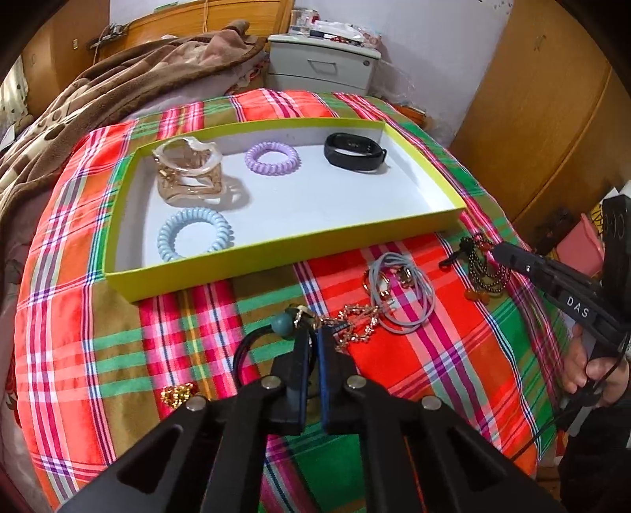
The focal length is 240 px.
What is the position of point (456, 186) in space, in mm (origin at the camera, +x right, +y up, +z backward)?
(186, 110, -260)

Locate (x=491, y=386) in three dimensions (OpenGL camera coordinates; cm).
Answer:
(13.8, -8.8, -13.2)

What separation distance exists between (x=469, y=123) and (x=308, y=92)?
1175 millimetres

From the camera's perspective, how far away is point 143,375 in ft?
0.353

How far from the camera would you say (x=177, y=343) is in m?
0.123

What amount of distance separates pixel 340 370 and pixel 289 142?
229mm

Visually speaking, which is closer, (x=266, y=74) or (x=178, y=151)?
(x=178, y=151)

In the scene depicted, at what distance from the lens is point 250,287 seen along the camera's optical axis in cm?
14.9

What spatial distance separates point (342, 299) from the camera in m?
0.155

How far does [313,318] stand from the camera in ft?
0.460

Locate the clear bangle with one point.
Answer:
[189,174]

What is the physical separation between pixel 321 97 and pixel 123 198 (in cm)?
34.0

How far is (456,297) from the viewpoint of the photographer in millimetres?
171

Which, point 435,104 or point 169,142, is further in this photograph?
point 435,104

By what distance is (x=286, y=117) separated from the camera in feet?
0.876

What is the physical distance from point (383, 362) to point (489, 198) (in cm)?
29.1

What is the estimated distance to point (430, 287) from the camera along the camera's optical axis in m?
0.171

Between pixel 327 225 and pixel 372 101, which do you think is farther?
pixel 372 101
